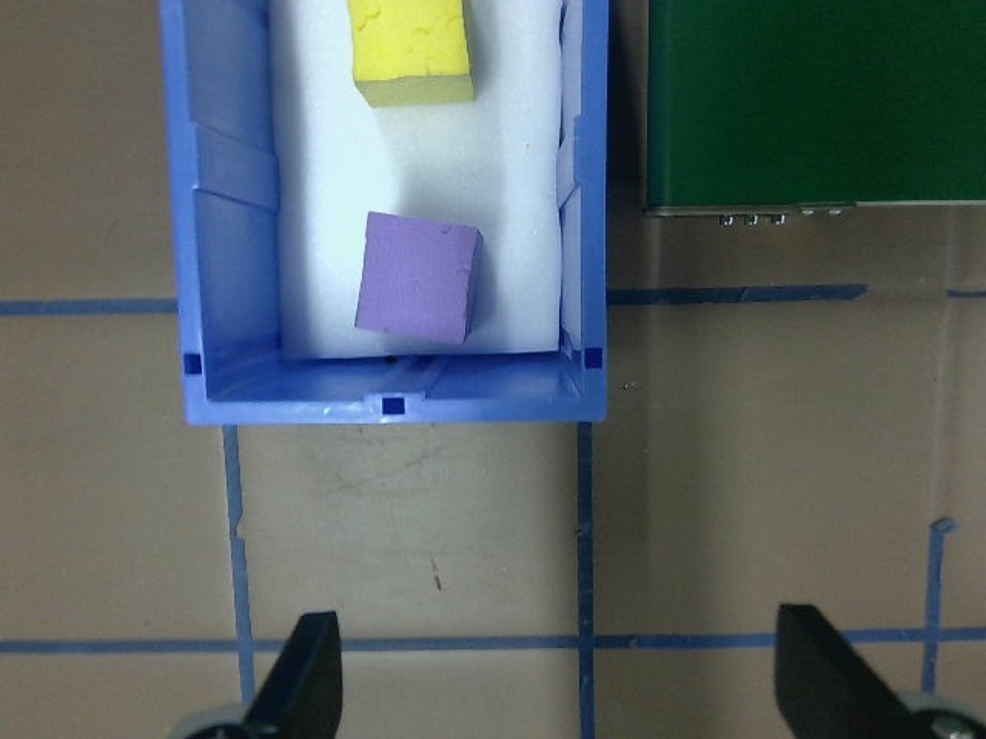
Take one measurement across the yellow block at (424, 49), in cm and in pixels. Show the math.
Real size ≈ 5.8 cm
Edges: (354, 54), (467, 47)
Size in the image = √((467 − 354)² + (54 − 47)²) = 113 px
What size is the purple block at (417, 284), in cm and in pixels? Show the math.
Real size ≈ 6.3 cm
Edges: (410, 337), (426, 218)
Size in the image = √((426 − 410)² + (337 − 218)²) = 120 px
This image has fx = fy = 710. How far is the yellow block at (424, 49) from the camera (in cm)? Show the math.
Depth = focal length × real size ÷ size in the image = 710 × 5.8 ÷ 113 = 36.4 cm
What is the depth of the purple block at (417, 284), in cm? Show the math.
Depth = focal length × real size ÷ size in the image = 710 × 6.3 ÷ 120 = 37.3 cm
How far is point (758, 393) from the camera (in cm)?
47.5
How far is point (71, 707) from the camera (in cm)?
52.4
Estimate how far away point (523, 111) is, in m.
0.422
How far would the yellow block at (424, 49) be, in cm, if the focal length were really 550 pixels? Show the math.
Depth = focal length × real size ÷ size in the image = 550 × 5.8 ÷ 113 = 28.2 cm
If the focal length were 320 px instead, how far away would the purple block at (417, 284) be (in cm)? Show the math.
Depth = focal length × real size ÷ size in the image = 320 × 6.3 ÷ 120 = 16.8 cm
